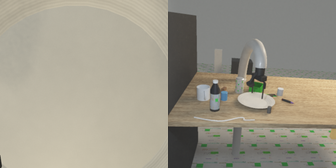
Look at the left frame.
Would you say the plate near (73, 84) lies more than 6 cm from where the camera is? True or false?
True

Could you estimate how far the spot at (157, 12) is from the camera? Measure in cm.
13 cm

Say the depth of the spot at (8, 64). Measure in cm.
13 cm

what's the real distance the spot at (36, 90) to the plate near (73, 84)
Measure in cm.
3 cm

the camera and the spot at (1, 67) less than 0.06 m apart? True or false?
False

